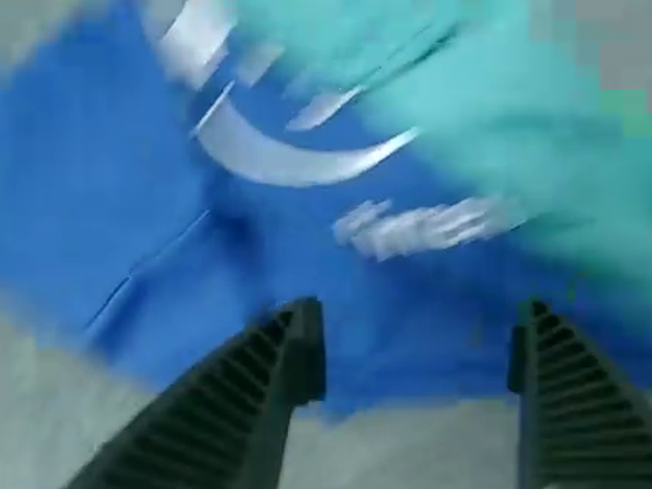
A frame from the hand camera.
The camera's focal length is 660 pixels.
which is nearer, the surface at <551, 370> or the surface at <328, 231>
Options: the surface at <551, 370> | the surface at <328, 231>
the surface at <551, 370>
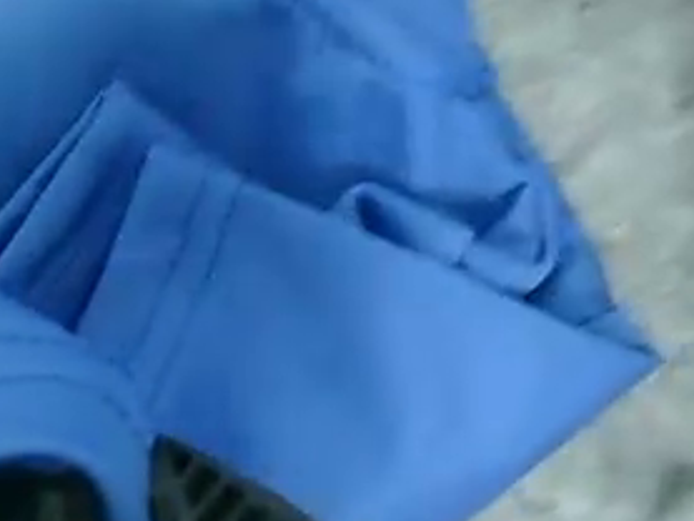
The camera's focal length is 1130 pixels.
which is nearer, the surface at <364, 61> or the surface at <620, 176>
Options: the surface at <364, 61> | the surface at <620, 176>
the surface at <364, 61>
